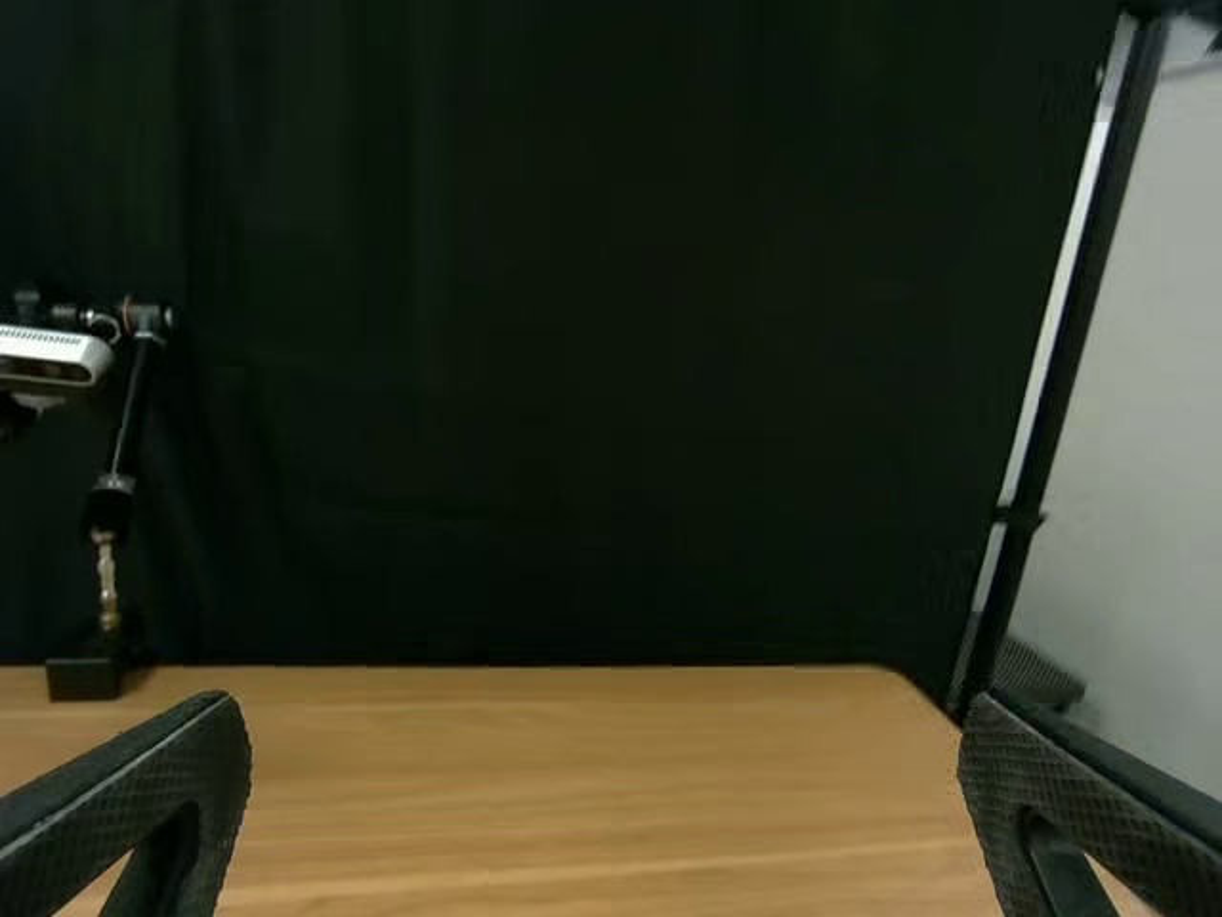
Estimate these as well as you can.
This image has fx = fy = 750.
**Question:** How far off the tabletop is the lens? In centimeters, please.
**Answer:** 36 centimeters

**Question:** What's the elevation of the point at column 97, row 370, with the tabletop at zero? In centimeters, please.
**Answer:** 26 centimeters

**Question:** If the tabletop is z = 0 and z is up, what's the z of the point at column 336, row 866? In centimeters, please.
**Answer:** 0 centimeters

